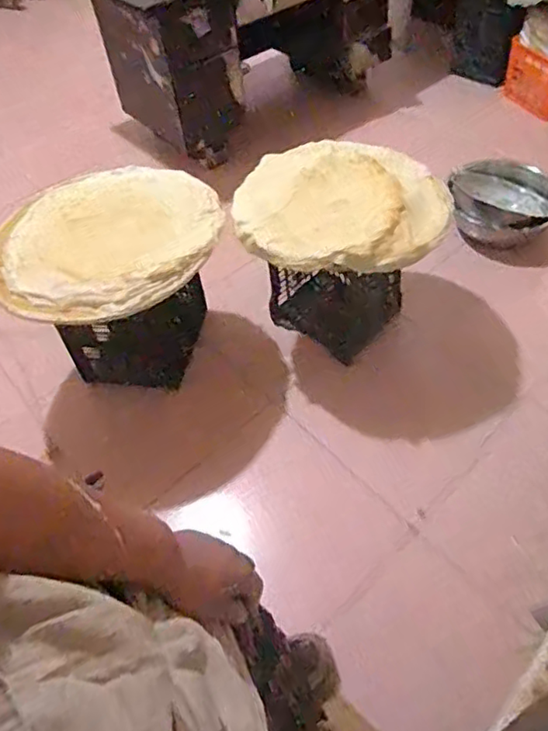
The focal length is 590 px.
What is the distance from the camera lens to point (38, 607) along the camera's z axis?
40.6cm

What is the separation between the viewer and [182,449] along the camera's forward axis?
169.0 cm

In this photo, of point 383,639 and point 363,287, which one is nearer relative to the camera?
point 383,639

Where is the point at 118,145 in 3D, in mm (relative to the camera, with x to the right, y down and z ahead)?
(-733, -1052, 2687)

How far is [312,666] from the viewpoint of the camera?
1214 mm

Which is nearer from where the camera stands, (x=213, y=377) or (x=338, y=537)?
(x=338, y=537)

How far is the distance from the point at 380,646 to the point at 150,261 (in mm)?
959

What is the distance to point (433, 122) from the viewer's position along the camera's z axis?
2.583 m

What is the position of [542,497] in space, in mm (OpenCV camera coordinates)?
(643, 298, 1439)

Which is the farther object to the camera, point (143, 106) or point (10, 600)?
point (143, 106)

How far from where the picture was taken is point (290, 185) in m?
1.531

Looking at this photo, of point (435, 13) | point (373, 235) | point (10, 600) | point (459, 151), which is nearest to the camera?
point (10, 600)

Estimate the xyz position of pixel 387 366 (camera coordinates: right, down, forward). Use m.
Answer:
(0.431, -0.015, 2.223)

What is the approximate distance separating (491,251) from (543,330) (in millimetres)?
318

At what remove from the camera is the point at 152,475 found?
5.457 ft

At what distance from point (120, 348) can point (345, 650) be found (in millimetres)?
962

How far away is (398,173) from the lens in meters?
1.485

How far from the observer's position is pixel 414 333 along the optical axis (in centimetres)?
217.6

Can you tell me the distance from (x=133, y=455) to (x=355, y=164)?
3.229 ft

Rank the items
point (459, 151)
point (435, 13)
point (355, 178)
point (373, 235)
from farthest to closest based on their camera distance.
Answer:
point (459, 151)
point (435, 13)
point (355, 178)
point (373, 235)

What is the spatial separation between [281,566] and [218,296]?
88.4 cm

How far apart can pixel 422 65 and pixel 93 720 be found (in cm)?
279.9

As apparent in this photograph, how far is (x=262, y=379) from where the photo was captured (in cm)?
172.1
